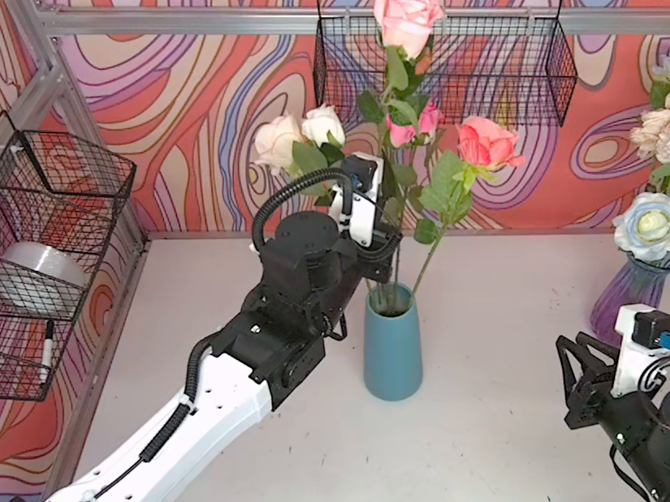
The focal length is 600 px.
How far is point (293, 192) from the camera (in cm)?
47.1
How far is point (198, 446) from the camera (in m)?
0.473
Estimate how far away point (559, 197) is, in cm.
122.9
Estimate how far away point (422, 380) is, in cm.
101.3
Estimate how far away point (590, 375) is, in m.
0.618
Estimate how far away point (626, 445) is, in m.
0.587
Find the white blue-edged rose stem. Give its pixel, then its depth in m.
(653, 224), 0.720 m
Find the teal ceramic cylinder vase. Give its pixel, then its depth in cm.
(393, 371), 99.1 cm
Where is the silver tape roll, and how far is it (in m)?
(56, 281), 0.716 m
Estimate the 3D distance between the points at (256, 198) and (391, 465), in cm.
60.6
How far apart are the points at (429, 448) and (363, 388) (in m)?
0.148
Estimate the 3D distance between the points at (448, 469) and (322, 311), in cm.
45.3
